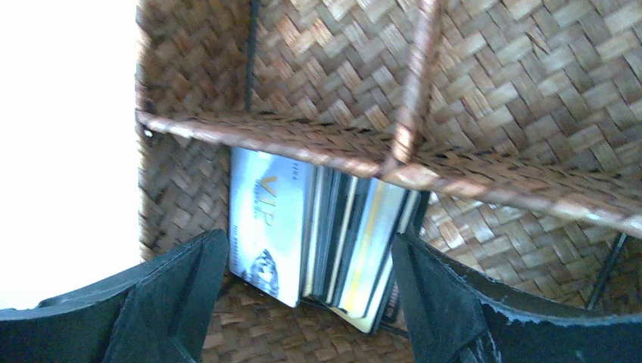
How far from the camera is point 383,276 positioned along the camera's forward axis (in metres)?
0.171

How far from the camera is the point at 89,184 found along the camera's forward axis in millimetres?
243

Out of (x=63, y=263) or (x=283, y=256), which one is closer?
(x=283, y=256)

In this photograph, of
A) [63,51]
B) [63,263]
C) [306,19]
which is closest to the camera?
[306,19]

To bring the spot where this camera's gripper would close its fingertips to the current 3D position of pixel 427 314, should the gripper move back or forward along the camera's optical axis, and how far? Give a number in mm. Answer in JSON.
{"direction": "back", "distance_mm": 47}

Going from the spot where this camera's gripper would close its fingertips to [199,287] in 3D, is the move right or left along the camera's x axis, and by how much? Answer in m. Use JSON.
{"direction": "left", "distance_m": 0.037}

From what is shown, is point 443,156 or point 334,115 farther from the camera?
point 334,115

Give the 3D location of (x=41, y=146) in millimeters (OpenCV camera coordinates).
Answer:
(-219, -28, 249)

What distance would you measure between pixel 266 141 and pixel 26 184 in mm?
283

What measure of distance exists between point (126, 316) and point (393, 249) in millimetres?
106

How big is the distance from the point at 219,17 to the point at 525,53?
134 mm

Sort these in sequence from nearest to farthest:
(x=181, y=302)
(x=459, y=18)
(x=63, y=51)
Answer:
(x=181, y=302)
(x=459, y=18)
(x=63, y=51)

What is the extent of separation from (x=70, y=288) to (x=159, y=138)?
0.802 feet

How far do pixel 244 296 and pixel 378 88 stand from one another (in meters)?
0.136

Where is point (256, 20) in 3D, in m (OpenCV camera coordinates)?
(-0.036, -0.085, 0.171)

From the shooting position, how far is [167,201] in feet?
0.440

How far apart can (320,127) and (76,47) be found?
0.583ft

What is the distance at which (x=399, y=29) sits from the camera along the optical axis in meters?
0.149

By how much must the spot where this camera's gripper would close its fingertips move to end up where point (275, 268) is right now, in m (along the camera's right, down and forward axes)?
(-0.020, 0.022, 0.029)

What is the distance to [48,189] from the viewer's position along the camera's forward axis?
0.851 ft

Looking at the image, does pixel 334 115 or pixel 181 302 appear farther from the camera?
pixel 334 115

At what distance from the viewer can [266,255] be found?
0.178 m

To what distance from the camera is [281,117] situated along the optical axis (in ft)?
0.550

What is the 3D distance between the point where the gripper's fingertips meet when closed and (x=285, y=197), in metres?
0.026

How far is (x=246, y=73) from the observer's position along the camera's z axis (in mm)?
177

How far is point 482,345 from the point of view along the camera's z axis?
0.067m

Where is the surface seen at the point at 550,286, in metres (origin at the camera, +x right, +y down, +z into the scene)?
(0.106, 0.049, 0.153)
